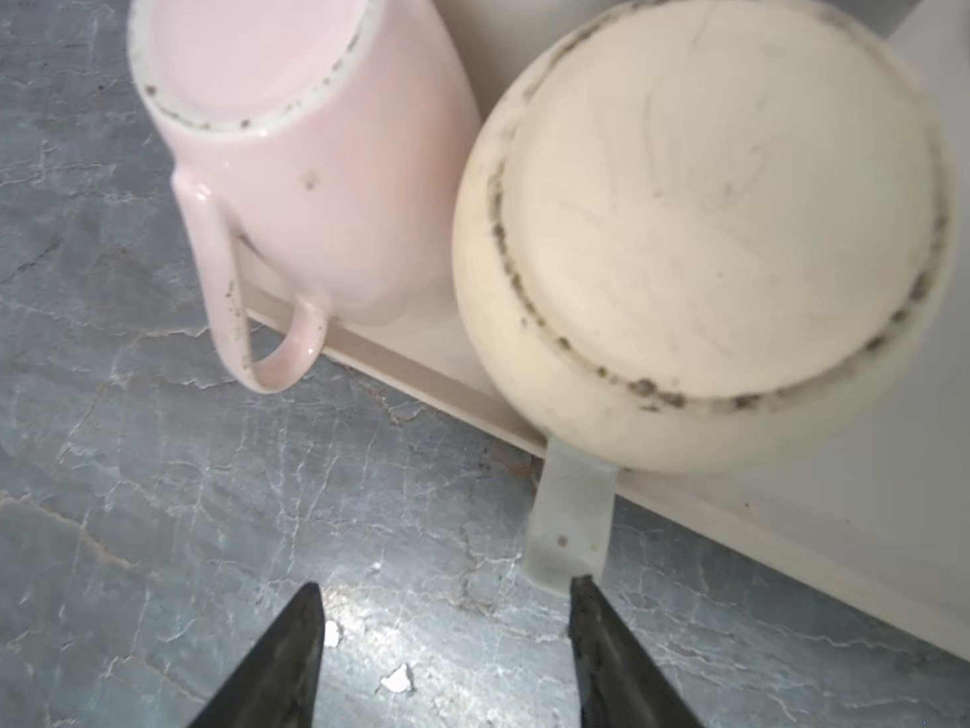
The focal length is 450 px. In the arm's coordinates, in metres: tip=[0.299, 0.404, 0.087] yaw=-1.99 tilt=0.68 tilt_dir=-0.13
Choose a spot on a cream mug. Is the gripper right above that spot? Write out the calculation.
Cream mug: pixel (702, 244)
Spot straight below the gripper: (485, 537)
Gap right in the image ≈ 0.048 m
Gap up in the image ≈ 0.061 m
Image right, in the arm's axes = (cos(yaw), sin(yaw)) = (cos(-1.99), sin(-1.99)) = (-0.407, -0.913)
Image up, in the arm's axes = (-sin(yaw), cos(yaw)) = (0.913, -0.407)
Move = gap right × image right + gap up × image up = 0.048 × (-0.407, -0.913) + 0.061 × (0.913, -0.407) = (0.036, -0.069) m
Target = tip + move = (0.299, 0.404) + (0.036, -0.069) = (0.335, 0.335) m
Distance to move = √(0.036² + (-0.069)²) = 0.078 m
Lined up (within 0.02 m)? 0.078 ≥ 0.02, so no
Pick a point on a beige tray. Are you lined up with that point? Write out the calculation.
Beige tray: pixel (915, 516)
Spot straight below the gripper: (485, 537)
Gap right in the image ≈ 0.134 m
Gap up in the image ≈ 0.009 m
Image right, in the arm's axes = (cos(yaw), sin(yaw)) = (cos(-1.99), sin(-1.99)) = (-0.407, -0.913)
Image up, in the arm's axes = (-sin(yaw), cos(yaw)) = (0.913, -0.407)
Move = gap right × image right + gap up × image up = 0.134 × (-0.407, -0.913) + 0.009 × (0.913, -0.407) = (-0.046, -0.126) m
Target = tip + move = (0.299, 0.404) + (-0.046, -0.126) = (0.253, 0.278) m
Distance to move = √((-0.046)² + (-0.126)²) = 0.134 m
Lined up (within 0.02 m)? 0.134 ≥ 0.02, so no
